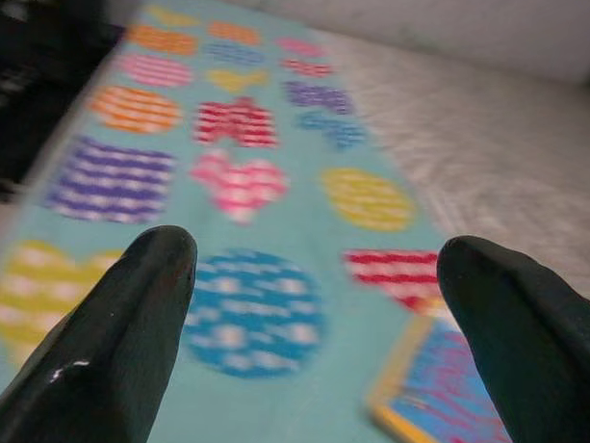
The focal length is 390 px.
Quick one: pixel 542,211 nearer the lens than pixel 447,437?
No
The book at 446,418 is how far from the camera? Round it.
Roughly 29 cm
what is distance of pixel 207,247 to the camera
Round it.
Roughly 38 cm
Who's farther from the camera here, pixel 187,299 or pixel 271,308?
Pixel 271,308
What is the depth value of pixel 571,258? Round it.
Roughly 54 cm
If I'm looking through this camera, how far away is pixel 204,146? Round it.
Roughly 53 cm
